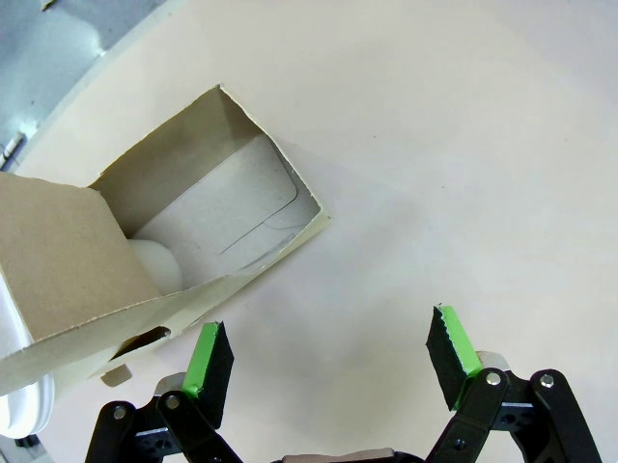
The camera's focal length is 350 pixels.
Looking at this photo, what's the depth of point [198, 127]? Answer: About 18.5 centimeters.
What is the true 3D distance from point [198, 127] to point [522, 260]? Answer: About 23.1 centimeters.
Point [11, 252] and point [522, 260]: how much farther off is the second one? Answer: About 13.3 centimeters.
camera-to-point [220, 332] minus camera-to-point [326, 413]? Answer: About -10.7 centimeters.
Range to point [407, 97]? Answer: About 23.7 centimeters.
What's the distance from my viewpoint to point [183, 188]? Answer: About 25.1 centimeters.
